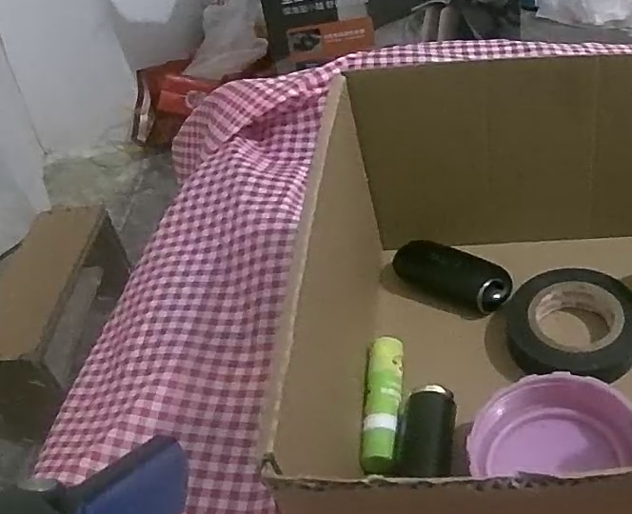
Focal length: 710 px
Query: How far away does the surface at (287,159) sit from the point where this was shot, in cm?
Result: 49.9 centimeters
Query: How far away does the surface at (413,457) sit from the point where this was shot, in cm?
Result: 29.2 centimeters
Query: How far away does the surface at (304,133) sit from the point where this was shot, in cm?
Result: 50.7 centimeters
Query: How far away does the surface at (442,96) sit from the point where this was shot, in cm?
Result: 34.3 centimeters
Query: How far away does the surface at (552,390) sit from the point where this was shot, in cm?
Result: 29.8 centimeters
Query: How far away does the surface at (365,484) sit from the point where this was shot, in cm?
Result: 18.4 centimeters
